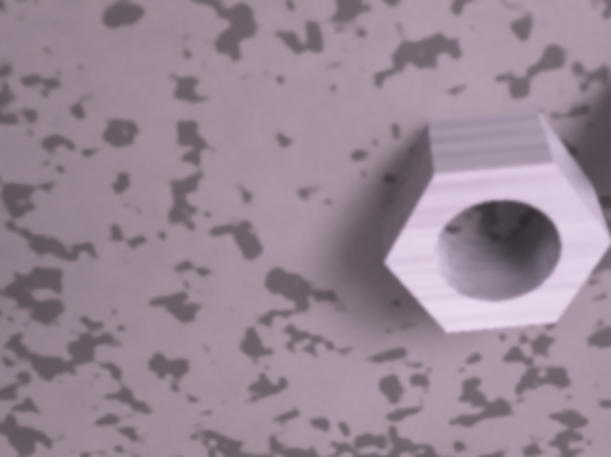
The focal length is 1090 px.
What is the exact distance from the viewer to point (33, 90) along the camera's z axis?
144 millimetres

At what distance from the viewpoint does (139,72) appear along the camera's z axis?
14.2 cm

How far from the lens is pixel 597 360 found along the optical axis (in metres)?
0.17

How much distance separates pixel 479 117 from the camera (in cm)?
14.4

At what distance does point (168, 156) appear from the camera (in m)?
0.15

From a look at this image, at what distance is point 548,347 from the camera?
0.551ft

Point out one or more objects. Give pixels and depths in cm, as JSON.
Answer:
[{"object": "nut", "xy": [507, 264], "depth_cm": 15.1}]

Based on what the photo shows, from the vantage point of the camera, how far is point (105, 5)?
0.449 feet
